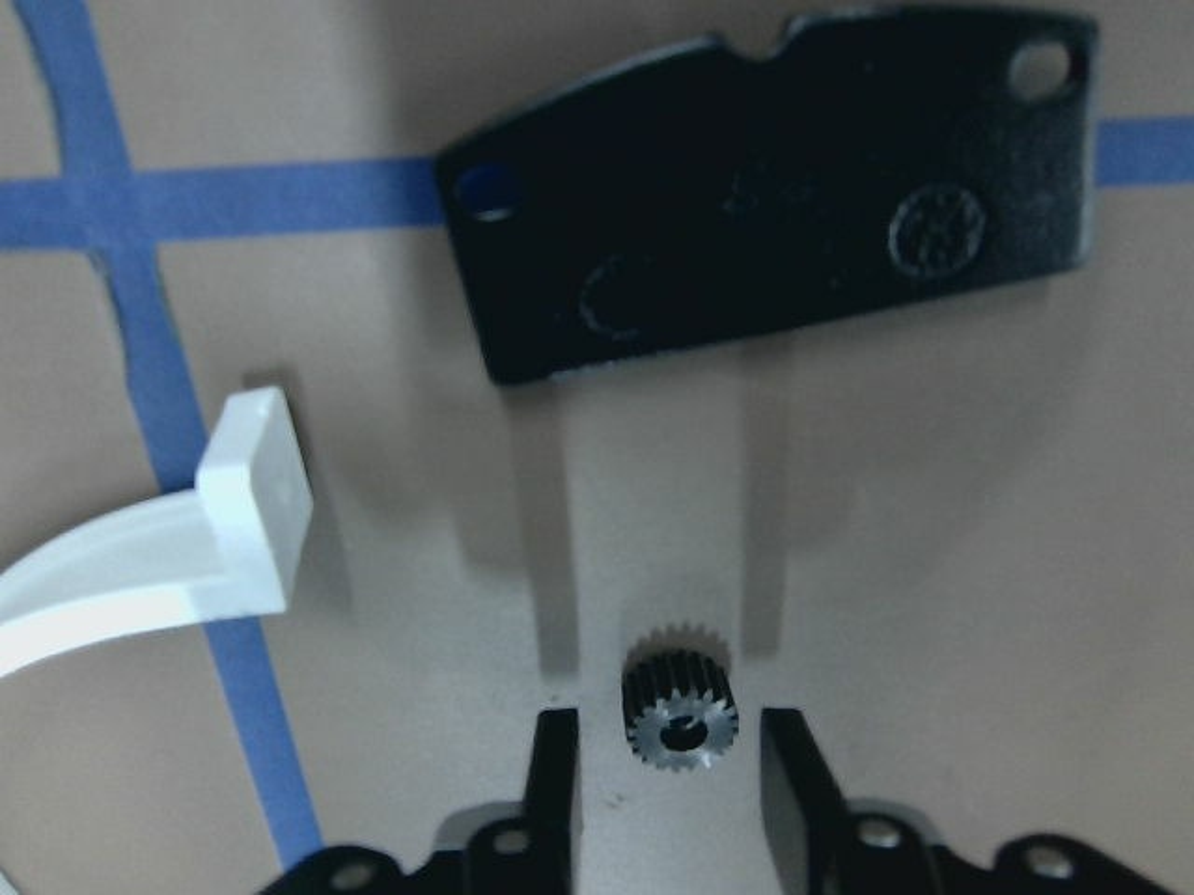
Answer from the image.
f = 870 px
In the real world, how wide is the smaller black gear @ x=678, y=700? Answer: 2 centimeters.
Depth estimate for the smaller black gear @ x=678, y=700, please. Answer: 16 centimeters.
